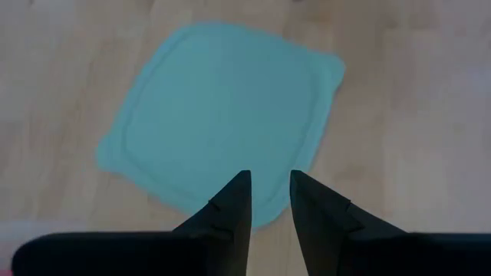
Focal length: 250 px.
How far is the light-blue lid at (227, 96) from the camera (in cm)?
21.8
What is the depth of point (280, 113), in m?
0.203
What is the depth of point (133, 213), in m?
0.190
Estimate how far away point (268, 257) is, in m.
0.174
